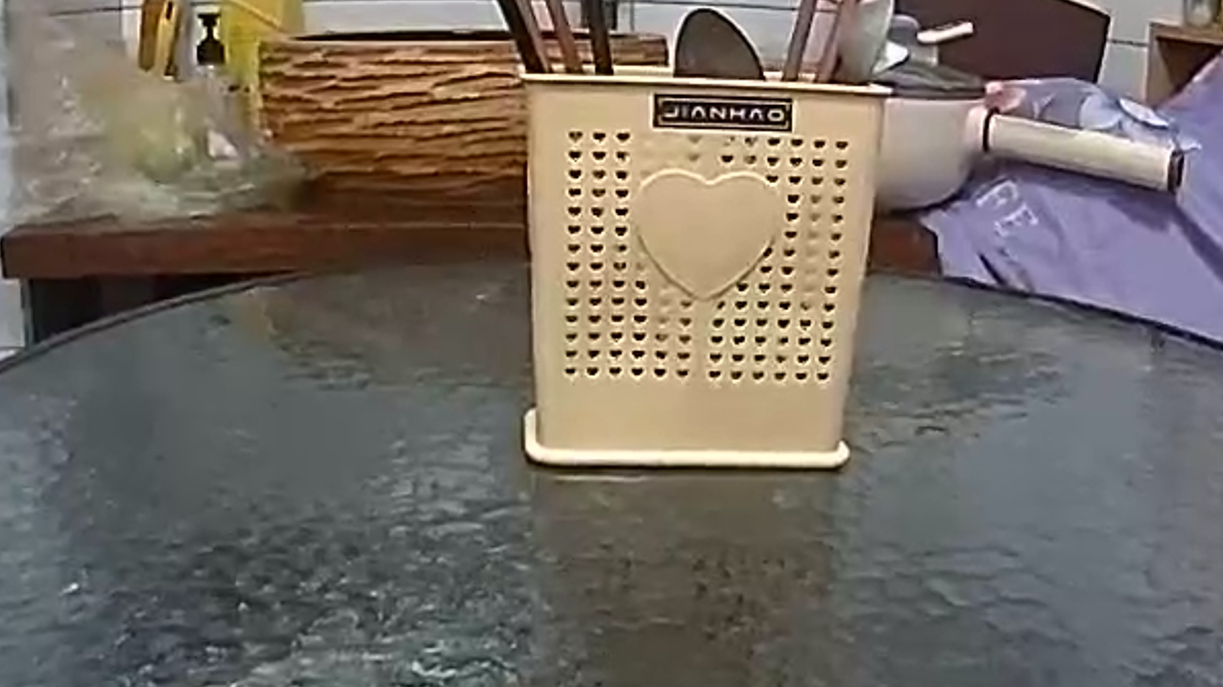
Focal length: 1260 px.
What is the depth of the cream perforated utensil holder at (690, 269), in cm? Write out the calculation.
Physical span ≈ 13.3 cm
Edges: (531, 266), (864, 271)
Span in pixels = √((864 − 531)² + (271 − 266)²) = 333 px
Depth = focal length × physical span ÷ span in pixels = 1260 × 13.3 ÷ 333 = 50.3 cm
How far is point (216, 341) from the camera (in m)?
0.699
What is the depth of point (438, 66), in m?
1.005
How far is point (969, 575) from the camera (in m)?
0.410
